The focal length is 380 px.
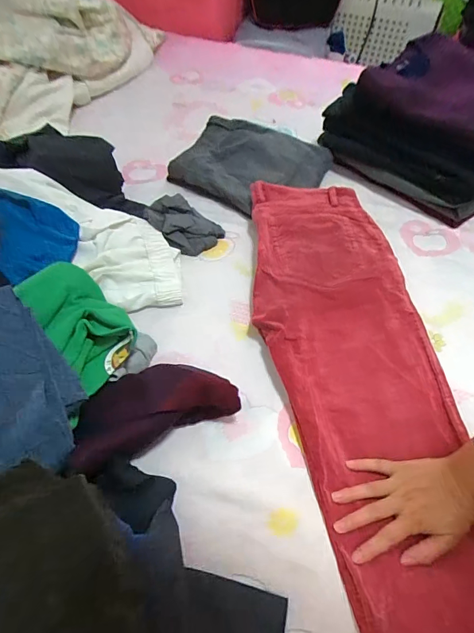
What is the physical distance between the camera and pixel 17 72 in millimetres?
897

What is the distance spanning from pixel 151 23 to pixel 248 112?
47.3 cm

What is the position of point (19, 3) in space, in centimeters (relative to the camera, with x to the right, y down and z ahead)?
(-54.2, -78.0, 93.6)

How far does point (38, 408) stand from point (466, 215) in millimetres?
782

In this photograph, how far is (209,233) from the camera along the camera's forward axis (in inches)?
27.95

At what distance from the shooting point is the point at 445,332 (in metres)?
0.578

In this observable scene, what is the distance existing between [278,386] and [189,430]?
138 mm

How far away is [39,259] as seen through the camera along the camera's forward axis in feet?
2.005

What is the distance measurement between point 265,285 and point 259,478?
0.957ft

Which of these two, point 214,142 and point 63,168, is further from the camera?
point 214,142

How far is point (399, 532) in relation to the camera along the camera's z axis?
411mm

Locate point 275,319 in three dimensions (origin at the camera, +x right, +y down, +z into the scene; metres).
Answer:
(0.057, 0.004, 0.565)

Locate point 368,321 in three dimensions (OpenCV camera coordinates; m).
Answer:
(0.204, 0.008, 0.582)

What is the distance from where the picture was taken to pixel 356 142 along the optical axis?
802mm

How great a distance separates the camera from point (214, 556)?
42.1cm

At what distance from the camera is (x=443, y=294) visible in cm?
61.6

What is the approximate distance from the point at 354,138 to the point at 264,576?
799 mm

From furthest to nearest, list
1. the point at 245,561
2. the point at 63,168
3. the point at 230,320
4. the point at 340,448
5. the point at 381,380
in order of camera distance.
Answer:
the point at 63,168 > the point at 230,320 > the point at 381,380 > the point at 340,448 > the point at 245,561

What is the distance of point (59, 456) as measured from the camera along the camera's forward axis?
415 millimetres

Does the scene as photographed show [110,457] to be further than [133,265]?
No

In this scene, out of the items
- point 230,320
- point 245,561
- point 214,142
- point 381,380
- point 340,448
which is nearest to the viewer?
point 245,561

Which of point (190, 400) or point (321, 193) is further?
point (321, 193)

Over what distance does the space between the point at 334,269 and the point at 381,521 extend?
37.9cm
